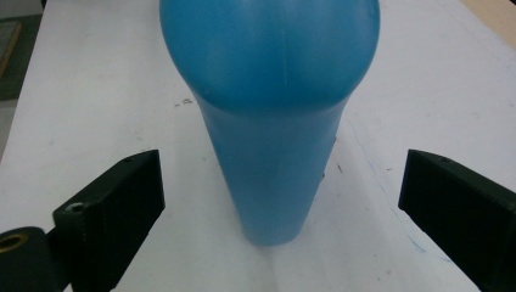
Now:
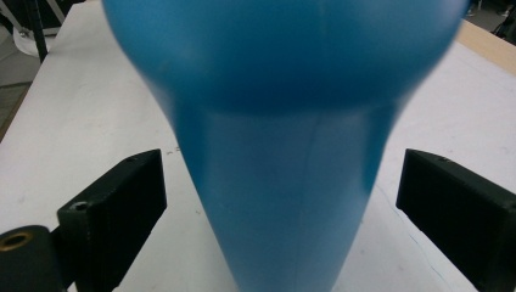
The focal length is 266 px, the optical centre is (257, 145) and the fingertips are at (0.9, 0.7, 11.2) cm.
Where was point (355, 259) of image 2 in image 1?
[332, 200]
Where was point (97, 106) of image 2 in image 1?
[107, 57]
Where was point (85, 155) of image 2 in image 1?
[101, 104]
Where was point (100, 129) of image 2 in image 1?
[111, 80]
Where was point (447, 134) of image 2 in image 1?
[427, 99]
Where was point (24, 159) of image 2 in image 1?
[46, 107]
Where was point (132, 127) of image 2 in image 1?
[141, 78]
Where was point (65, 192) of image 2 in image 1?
[87, 138]
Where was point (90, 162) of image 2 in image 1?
[106, 111]
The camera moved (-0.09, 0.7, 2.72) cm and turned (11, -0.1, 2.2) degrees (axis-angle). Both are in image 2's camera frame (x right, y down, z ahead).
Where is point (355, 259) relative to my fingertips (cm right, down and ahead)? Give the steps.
In image 1: (332, 200)
Lens distortion: small
With the camera's turn undone = (332, 200) rotated by (-11, 0.1, -2.2) degrees = (340, 253)
Parallax in x = 340 - 355 = -15 px
Pixels from centre = 340 - 257 = 83 px
Depth = (focal length * move right - pixels from centre * move ahead) / parallax = (266 * (-0.09) - 83 * 2.72) / (-15) = (-23.94 - 225.76) / (-15) = -249.7 / (-15) = 16.6 cm
Right of the camera = (x - centre x) * depth / focal length = (355 - 257) * 16.6 / 266 = 6.1 cm
Down from the camera = (y - centre y) * depth / focal length = (259 - 145) * 16.6 / 266 = 7.1 cm
Offset = (right, down, depth) - fingertips = (6.1, 7.1, 16.6) - (0.9, 0.7, 11.2) = (5.2, 6.4, 5.4) cm
Is that point where the fingertips would close? no
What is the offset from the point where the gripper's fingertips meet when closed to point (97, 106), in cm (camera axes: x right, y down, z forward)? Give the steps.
In image 1: (107, 57)
Lens distortion: small, but the shift is too small to rely on once the turn is undone
Estimated depth ~ 27.1 cm
Right of the camera = (x - centre x) * depth / focal length = (97 - 257) * 27.1 / 266 = -16.3 cm
Down from the camera = (y - centre y) * depth / focal length = (106 - 145) * 27.1 / 266 = -4.0 cm
Offset = (right, down, depth) - fingertips = (-16.3, -4.0, 27.1) - (0.9, 0.7, 11.2) = (-17.2, -4.7, 15.9) cm
Is that point where the fingertips would close? no
